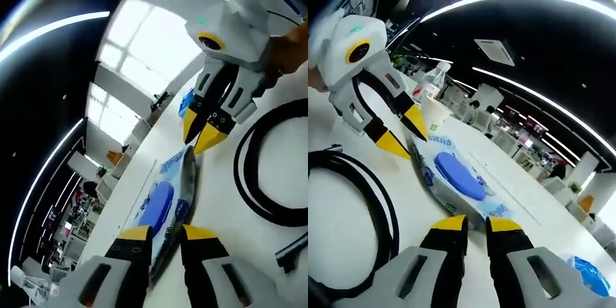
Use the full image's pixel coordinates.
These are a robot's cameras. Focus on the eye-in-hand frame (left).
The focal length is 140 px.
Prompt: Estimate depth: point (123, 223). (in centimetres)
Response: About 34.3 cm

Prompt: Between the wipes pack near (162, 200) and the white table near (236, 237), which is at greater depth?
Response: The wipes pack

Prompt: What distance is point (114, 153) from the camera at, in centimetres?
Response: About 323.8 cm

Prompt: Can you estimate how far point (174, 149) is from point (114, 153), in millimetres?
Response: About 3058 mm

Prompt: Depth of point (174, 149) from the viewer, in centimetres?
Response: About 35.0 cm

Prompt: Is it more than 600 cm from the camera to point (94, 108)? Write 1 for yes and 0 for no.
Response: 0

